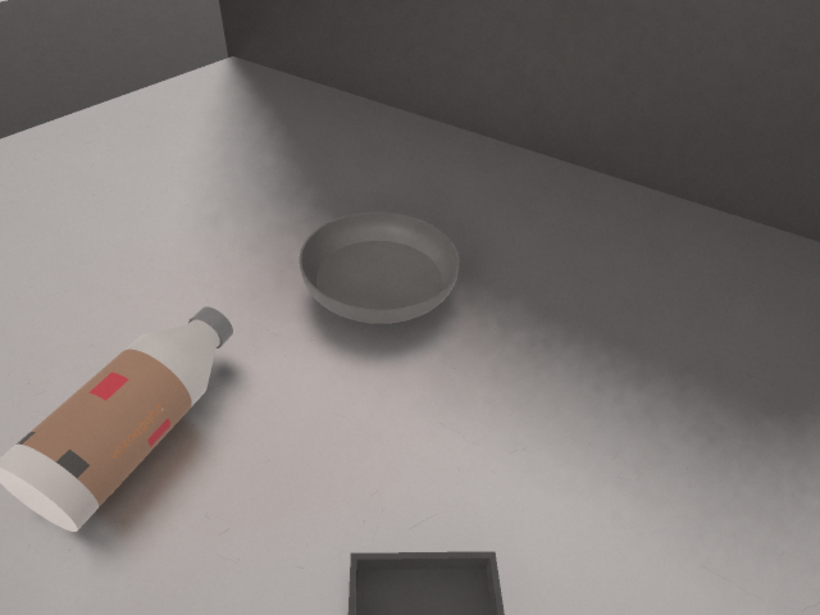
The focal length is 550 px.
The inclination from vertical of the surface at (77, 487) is 28°.
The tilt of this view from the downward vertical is 47°.
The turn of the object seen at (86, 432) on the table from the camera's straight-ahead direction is 21°.
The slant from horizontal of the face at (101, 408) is 17°.
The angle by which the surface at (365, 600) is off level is 0°.
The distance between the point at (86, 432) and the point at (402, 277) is 0.278 m.
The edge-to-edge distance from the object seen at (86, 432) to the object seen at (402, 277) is 0.071 m.
